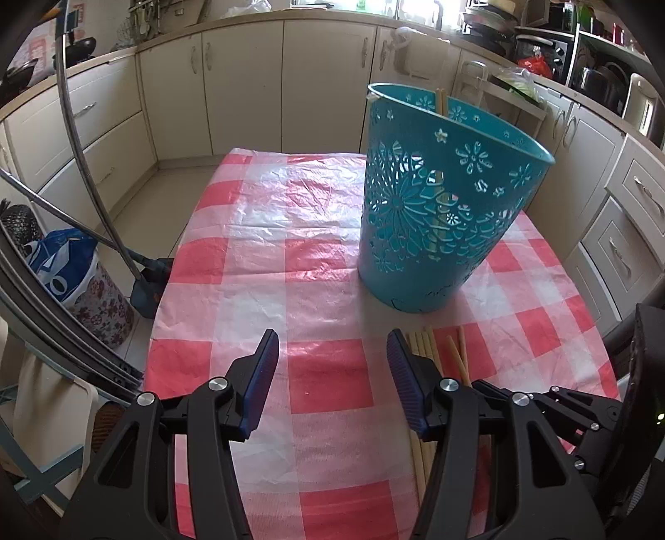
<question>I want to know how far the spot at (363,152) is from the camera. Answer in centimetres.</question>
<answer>Approximately 114.2 centimetres</answer>
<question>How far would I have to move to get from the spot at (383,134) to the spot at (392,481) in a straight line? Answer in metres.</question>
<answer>Approximately 0.212 metres</answer>
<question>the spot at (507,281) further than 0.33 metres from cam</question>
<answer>No</answer>
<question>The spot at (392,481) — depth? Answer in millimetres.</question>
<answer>Approximately 121 millimetres</answer>
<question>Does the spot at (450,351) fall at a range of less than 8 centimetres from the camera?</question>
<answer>No</answer>
